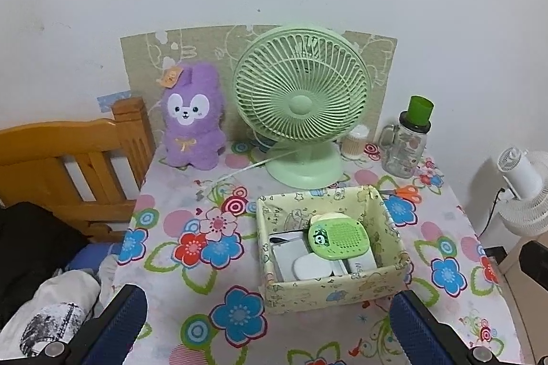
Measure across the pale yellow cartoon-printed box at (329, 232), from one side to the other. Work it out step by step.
Physical span: about 17.5 cm
Edges: (325, 189), (338, 304)
Apparent span = sqrt((338 - 325)^2 + (304 - 189)^2) = 116 px
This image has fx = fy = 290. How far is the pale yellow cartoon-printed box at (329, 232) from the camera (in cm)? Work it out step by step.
Depth = focal length * physical span / apparent span = 290 * 17.5 / 116 = 43.8 cm
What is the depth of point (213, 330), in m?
0.390
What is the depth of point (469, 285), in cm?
42.8
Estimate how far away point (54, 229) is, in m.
0.763
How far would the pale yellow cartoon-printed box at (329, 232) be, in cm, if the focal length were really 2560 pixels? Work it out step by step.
Depth = focal length * physical span / apparent span = 2560 * 17.5 / 116 = 386.2 cm
